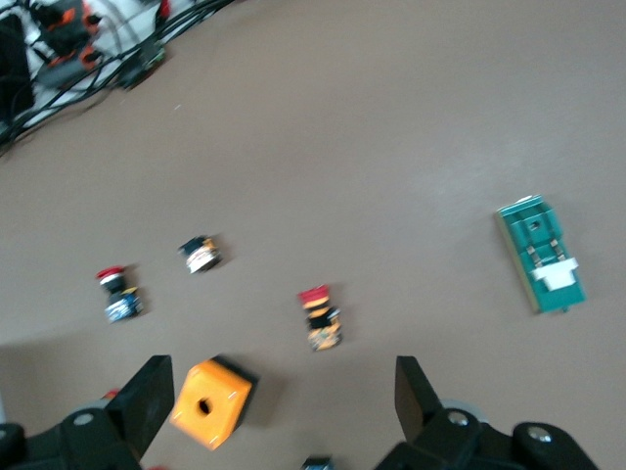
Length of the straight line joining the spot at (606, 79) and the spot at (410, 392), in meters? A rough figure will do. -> 0.45 meters.
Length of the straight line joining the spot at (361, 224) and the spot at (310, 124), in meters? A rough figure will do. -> 0.15 meters.
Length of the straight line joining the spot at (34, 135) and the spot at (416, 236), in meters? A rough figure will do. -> 0.66 meters.
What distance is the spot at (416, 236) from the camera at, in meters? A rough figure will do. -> 0.46 meters.
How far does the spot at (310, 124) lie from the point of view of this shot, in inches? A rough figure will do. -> 20 inches.
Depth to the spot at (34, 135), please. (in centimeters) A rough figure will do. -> 65 centimeters.
